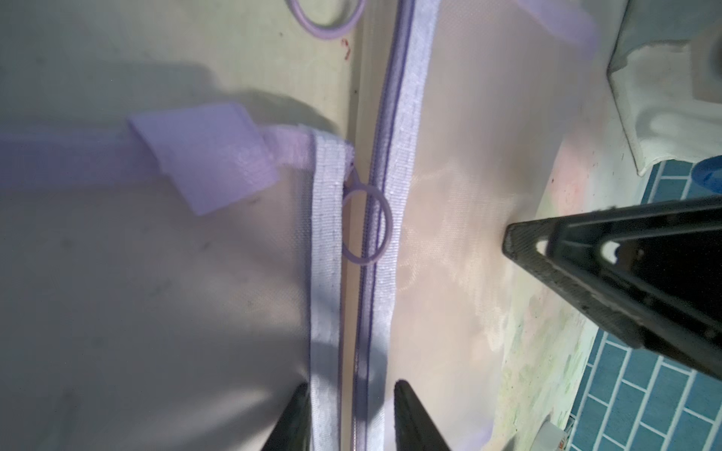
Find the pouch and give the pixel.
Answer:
[449,195]

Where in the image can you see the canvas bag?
[664, 97]

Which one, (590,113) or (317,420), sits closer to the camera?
(317,420)

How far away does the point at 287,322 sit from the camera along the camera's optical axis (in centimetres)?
8.6

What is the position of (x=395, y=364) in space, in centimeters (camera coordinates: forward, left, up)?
(12.1, -2.0, -5.5)

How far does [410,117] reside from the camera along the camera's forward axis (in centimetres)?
7.8

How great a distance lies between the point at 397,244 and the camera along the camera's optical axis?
3.46 inches

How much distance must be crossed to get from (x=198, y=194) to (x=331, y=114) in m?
0.04

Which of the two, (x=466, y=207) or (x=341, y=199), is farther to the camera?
(x=466, y=207)

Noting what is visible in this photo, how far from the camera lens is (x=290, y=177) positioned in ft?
0.24

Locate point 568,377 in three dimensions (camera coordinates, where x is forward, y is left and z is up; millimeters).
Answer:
(457, -391, -230)

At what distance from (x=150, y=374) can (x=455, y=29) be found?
0.14m

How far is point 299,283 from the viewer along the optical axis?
85 mm

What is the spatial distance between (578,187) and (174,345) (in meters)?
0.32

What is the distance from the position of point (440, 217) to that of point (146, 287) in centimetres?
10.1

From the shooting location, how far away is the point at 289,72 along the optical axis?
0.07m

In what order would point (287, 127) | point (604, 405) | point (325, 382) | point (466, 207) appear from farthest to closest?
point (604, 405), point (466, 207), point (325, 382), point (287, 127)

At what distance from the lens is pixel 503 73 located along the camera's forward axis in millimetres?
109

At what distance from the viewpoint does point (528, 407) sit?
1.062 ft
